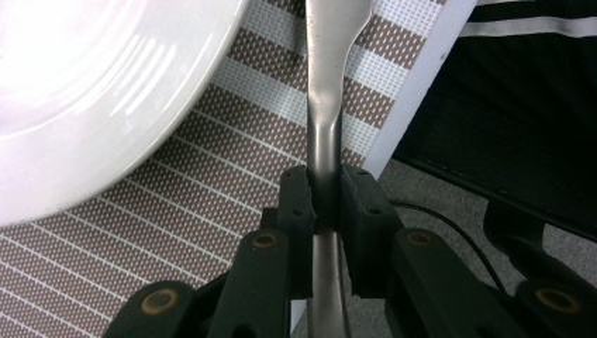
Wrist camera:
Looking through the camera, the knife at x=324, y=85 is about 3 inches away.
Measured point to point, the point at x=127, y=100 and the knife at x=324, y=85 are 2 inches apart.
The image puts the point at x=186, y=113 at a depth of 3 inches.
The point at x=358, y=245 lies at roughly 3 inches from the camera.
